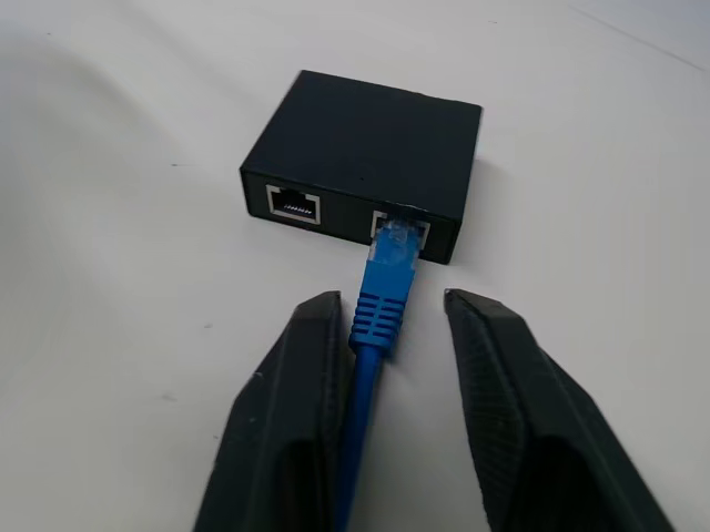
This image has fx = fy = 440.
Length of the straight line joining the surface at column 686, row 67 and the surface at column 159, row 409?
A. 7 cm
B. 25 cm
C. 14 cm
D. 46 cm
B

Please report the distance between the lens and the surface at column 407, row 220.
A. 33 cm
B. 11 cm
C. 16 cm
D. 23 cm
B

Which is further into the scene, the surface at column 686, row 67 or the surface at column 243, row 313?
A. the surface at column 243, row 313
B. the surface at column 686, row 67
B

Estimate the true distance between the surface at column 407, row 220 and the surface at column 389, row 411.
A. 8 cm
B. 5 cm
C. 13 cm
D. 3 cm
B

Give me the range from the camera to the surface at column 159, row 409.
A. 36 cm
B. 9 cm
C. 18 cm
B

